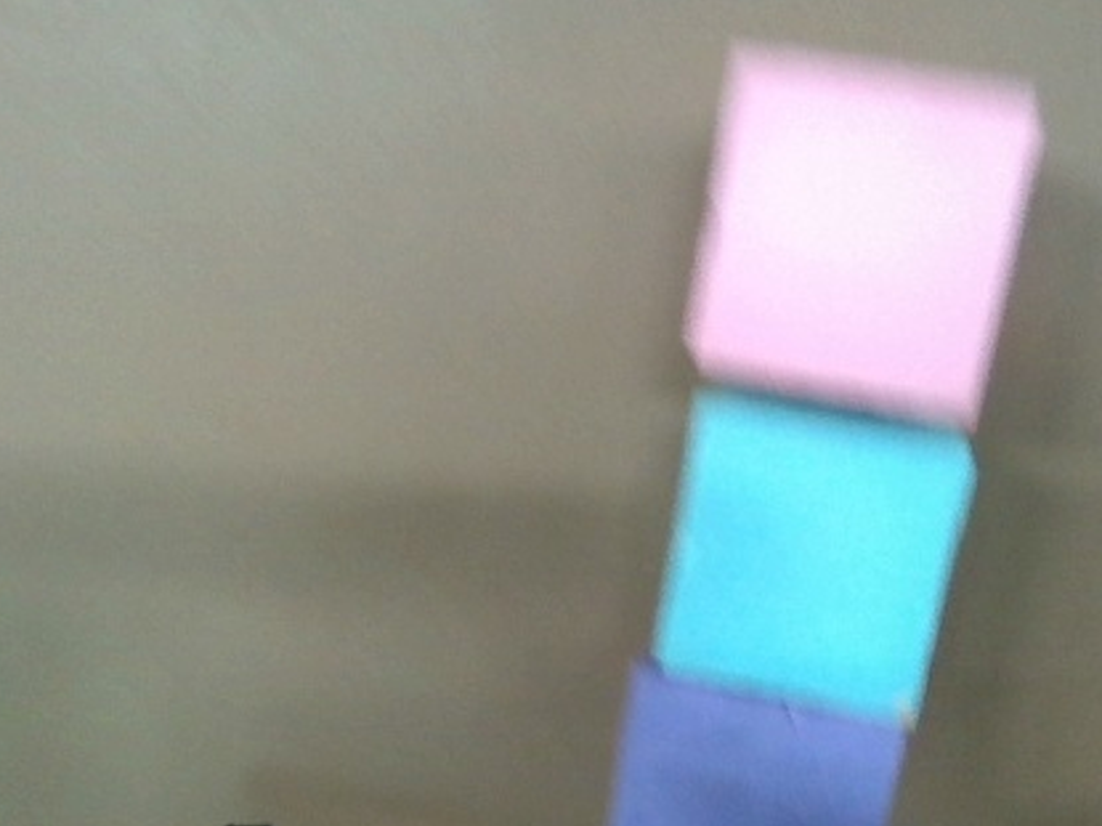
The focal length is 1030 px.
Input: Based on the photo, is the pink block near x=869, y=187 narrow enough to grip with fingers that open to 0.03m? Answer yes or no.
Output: No.
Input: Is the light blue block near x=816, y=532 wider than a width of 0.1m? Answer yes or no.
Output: No.
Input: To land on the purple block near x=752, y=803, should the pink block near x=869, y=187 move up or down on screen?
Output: Down.
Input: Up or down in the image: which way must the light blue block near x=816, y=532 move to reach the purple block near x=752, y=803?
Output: Down.
